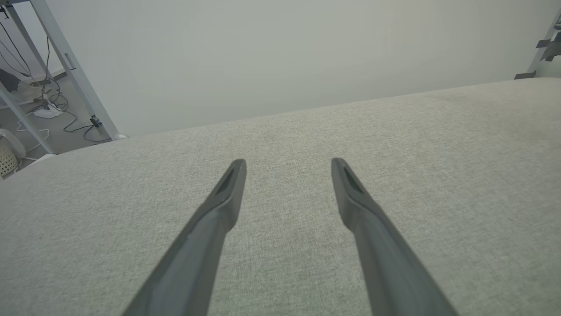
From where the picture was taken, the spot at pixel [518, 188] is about 15.9cm away.
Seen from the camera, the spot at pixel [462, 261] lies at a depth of 12.3cm.
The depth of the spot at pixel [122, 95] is 47.5cm.
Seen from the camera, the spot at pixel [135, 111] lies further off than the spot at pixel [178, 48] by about 7.7cm.
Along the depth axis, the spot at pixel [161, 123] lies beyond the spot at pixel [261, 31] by 10.4cm.
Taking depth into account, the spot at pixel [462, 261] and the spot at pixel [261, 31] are 44.2cm apart.
